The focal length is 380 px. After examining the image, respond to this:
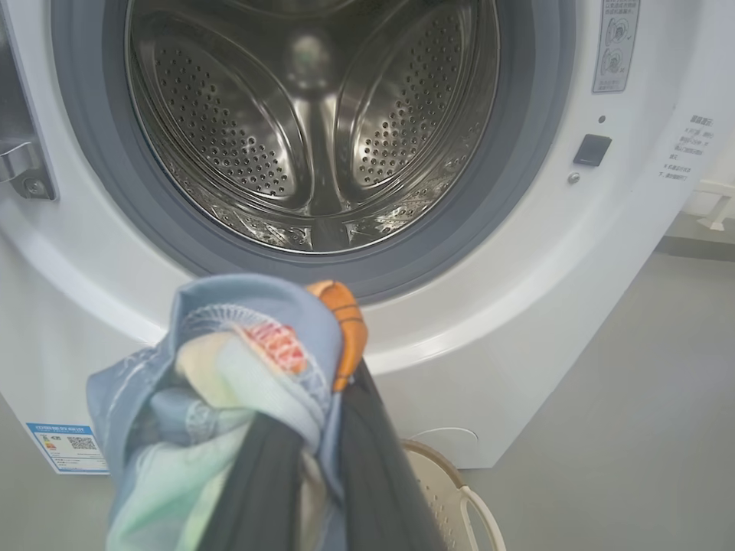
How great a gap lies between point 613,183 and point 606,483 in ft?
1.735

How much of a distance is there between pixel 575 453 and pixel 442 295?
1.572 feet

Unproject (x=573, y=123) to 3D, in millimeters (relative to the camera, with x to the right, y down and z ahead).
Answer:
(151, -111, 291)

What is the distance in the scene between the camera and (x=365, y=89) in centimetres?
57.1

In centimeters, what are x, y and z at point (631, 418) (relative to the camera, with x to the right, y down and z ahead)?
(49.8, 27.3, 72.7)

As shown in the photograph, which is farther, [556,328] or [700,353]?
[700,353]

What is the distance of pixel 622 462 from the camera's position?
2.097 feet

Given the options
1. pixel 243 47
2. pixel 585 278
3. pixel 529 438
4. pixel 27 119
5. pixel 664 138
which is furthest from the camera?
pixel 529 438

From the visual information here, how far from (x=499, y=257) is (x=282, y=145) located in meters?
0.392

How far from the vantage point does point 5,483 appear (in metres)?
0.411

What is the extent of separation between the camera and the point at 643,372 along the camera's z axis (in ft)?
2.781

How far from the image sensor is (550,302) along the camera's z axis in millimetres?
366

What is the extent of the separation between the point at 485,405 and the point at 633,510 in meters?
0.353

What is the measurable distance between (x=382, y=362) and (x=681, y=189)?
29.3 centimetres

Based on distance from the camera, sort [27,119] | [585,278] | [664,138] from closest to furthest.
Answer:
1. [27,119]
2. [664,138]
3. [585,278]

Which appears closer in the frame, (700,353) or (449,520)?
(449,520)

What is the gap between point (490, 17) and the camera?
280 millimetres

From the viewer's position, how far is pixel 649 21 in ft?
0.840

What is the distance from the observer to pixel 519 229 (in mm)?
337

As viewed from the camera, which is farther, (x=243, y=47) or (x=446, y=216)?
(x=243, y=47)

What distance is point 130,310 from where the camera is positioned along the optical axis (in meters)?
0.309

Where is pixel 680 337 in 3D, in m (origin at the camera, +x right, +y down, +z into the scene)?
(0.786, 0.156, 0.984)

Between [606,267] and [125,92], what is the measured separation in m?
0.410
